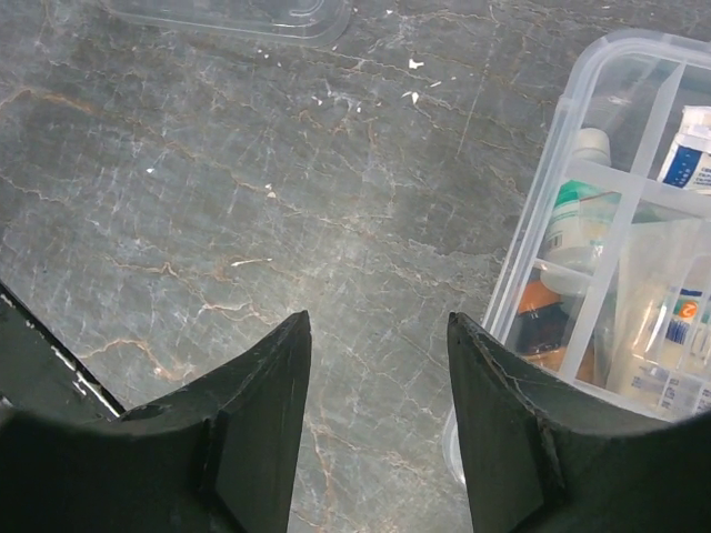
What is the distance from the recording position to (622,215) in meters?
0.199

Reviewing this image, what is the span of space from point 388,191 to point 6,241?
34.1 centimetres

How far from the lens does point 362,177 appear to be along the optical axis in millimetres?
353

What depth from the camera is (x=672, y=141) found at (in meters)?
0.197

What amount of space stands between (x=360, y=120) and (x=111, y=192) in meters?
0.218

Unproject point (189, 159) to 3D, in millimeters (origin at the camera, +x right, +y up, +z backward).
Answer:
(-132, 86, -392)

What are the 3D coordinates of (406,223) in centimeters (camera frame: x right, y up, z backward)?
(3.7, 3.1, -34.3)

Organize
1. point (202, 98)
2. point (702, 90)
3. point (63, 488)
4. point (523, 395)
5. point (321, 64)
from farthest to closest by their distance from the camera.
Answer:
point (202, 98), point (321, 64), point (702, 90), point (523, 395), point (63, 488)

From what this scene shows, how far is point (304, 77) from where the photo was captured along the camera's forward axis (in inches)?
14.58

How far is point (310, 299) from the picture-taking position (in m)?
0.358

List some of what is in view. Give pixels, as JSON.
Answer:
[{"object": "clear box", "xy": [529, 222]}]

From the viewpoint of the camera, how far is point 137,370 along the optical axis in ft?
1.288

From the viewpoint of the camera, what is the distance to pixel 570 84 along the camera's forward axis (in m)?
0.202

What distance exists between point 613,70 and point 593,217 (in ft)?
0.214

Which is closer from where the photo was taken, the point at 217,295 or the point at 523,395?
the point at 523,395

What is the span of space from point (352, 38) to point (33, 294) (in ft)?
1.120

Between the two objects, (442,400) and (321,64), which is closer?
(442,400)

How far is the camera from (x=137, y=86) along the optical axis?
409 mm
